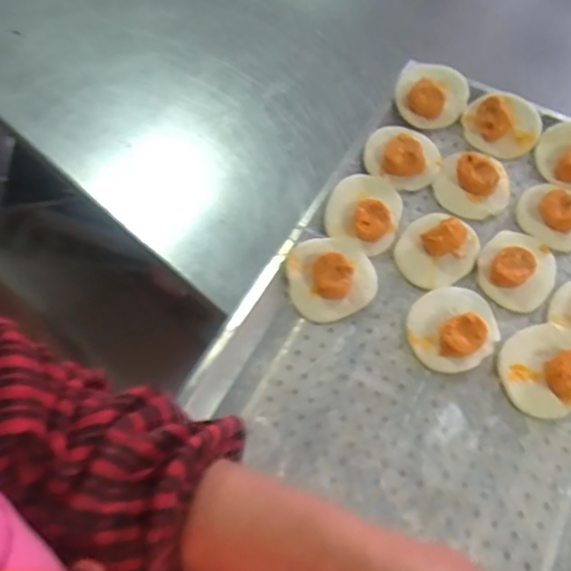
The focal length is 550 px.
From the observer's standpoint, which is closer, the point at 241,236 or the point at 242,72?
the point at 241,236

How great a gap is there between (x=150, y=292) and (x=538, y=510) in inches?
34.42

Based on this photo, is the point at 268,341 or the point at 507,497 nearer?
the point at 507,497

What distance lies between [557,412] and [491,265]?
146 mm

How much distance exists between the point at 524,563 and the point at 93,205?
49.7cm

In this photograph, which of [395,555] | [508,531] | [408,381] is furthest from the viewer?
[408,381]

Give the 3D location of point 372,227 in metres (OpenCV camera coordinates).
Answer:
(0.090, -0.059, 0.553)

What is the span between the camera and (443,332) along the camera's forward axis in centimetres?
48.8

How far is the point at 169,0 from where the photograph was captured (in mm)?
773

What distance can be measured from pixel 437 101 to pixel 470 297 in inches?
9.76

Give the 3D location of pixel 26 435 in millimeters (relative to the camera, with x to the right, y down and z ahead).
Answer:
(-113, 66, 252)

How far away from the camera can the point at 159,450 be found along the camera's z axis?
0.272 m

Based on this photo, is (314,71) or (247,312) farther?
(314,71)

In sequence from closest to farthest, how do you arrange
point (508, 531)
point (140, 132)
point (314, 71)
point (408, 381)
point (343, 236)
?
point (508, 531)
point (408, 381)
point (343, 236)
point (140, 132)
point (314, 71)

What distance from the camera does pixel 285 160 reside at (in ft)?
2.065

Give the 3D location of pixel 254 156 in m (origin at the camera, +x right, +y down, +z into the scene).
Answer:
(-0.035, -0.149, 0.637)

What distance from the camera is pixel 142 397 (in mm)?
292

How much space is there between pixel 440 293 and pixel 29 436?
0.386 m

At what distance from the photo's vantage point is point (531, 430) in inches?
18.31

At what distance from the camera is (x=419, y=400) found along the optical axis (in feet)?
1.590

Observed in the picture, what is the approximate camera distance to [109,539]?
25.2 centimetres

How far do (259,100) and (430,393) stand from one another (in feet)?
1.338

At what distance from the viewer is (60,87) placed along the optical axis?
701mm
